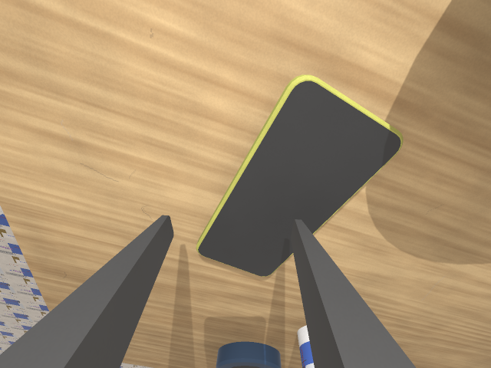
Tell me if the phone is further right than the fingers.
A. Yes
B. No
A

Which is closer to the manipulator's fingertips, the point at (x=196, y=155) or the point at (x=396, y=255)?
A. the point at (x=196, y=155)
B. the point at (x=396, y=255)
A

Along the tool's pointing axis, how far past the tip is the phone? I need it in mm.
13 millimetres

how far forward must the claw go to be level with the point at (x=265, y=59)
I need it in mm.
19 millimetres

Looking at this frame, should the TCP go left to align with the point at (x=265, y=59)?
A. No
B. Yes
A

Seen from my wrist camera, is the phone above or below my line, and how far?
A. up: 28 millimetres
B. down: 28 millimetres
A

